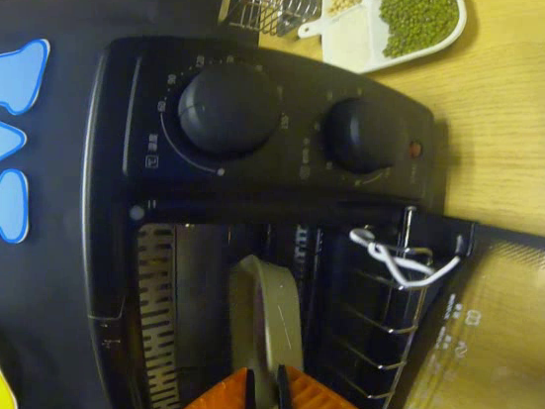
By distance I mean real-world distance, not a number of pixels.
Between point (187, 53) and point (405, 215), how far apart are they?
0.13 meters

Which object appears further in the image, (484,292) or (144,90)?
(484,292)

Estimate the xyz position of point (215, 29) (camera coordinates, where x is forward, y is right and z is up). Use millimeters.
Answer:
(423, -84, 314)

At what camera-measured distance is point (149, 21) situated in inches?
15.13

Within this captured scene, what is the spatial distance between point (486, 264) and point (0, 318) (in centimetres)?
64.6

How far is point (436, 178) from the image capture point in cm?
18.3

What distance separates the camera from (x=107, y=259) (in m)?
0.10

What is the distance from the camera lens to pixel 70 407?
392mm

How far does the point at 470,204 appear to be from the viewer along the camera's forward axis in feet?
0.53

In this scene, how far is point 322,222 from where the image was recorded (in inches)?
5.65

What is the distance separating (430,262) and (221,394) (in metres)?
0.11

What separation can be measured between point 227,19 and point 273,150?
0.984 ft

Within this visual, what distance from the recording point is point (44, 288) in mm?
397

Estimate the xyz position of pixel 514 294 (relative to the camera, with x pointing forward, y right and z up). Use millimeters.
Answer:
(127, 131, -49)

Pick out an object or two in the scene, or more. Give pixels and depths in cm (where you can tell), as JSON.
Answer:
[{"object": "ribbed wire racks", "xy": [353, 321]}, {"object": "electric oven", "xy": [253, 133], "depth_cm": 10.7}]

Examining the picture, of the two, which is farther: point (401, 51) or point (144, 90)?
point (401, 51)

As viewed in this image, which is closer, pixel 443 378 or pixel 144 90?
pixel 144 90

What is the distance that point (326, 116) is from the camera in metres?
0.13
